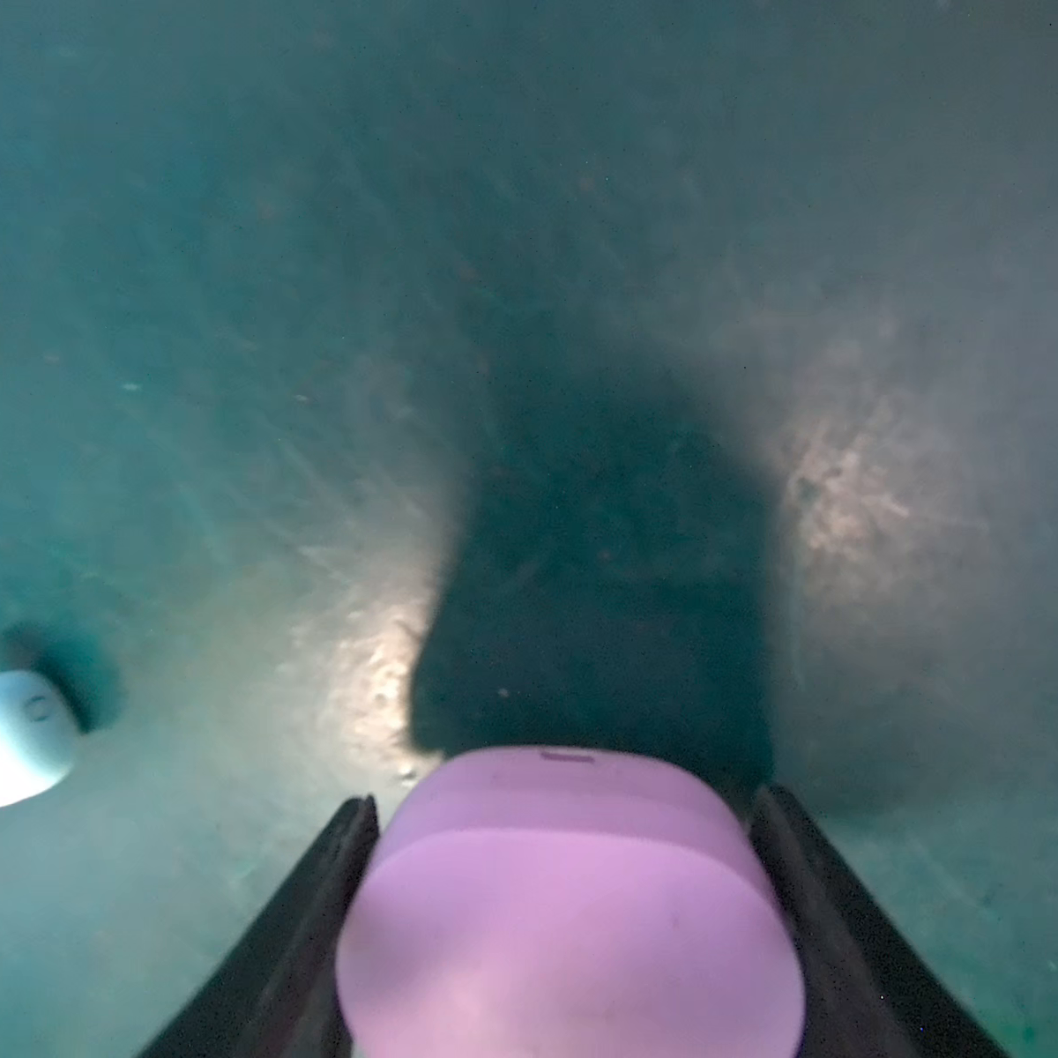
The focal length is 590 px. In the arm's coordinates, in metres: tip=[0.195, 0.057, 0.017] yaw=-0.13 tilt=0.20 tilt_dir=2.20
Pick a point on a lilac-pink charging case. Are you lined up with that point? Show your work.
Lilac-pink charging case: pixel (572, 915)
Where the gripper would land: (571, 837)
Gap right in the picture ≈ 0.002 m
Gap up in the picture ≈ 0.008 m (measured parallel to the ground, though from here the point appears below the landing spot)
Picture right, in the arm's axes = (cos(yaw), sin(yaw)) = (cos(-0.13), sin(-0.13)) = (0.992, -0.130)
Picture up, in the arm's axes = (-sin(yaw), cos(yaw)) = (0.130, 0.992)
Move = gap right × picture right + gap up × picture up = 0.002 × (0.992, -0.130) + 0.008 × (0.130, 0.992) = (0.003, 0.008) m
Target = tip + move = (0.195, 0.057) + (0.003, 0.008) = (0.198, 0.065) m
Distance to move = √(0.003² + 0.008²) = 0.009 m
Lined up (within 0.02 m)? 0.009 < 0.02, so yes
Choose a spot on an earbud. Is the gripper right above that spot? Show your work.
Earbud: pixel (8, 737)
Where the gripper would land: (571, 837)
Gap right in the picture ≈ -0.098 m
Gap up in the picture ≈ 0.008 m
Picture right, in the arm's axes = (cos(yaw), sin(yaw)) = (cos(-0.13), sin(-0.13)) = (0.992, -0.130)
Picture up, in the arm's axes = (-sin(yaw), cos(yaw)) = (0.130, 0.992)
Move = gap right × picture right + gap up × picture up = -0.098 × (0.992, -0.130) + 0.008 × (0.130, 0.992) = (-0.096, 0.021) m
Target = tip + move = (0.195, 0.057) + (-0.096, 0.021) = (0.099, 0.078) m
Distance to move = √((-0.096)² + 0.021²) = 0.098 m
Lined up (within 0.02 m)? 0.098 ≥ 0.02, so no
